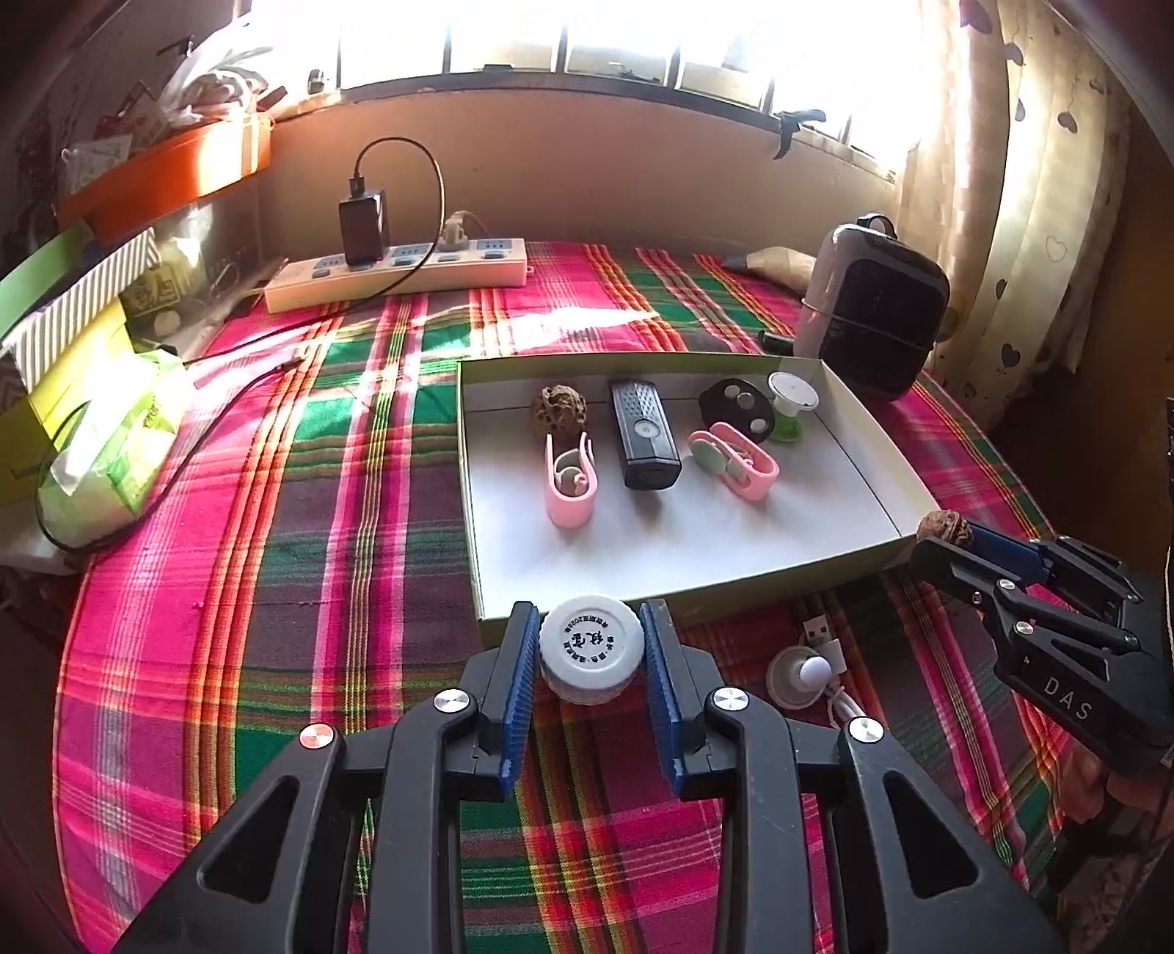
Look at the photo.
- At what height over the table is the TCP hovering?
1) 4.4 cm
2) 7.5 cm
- 1
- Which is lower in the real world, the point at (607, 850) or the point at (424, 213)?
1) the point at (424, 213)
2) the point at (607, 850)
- 2
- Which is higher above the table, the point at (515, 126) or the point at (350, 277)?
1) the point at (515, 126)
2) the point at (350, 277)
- 1
